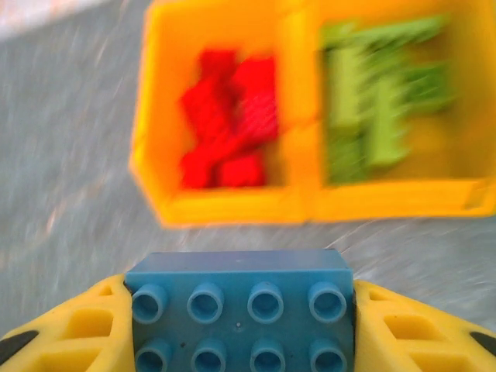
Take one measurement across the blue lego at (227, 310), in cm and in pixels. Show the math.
Actual span ≈ 5.4 cm
Endpoints: (132, 310), (353, 310)
Apparent span = 353 − 132 = 221 px
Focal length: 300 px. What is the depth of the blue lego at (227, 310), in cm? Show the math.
Depth = focal length × actual span ÷ apparent span = 300 × 5.4 ÷ 221 = 7.3 cm
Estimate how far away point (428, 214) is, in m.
0.202
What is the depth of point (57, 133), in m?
0.348
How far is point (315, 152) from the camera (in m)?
0.185
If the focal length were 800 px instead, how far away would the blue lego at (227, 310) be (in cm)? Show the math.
Depth = focal length × actual span ÷ apparent span = 800 × 5.4 ÷ 221 = 19.5 cm
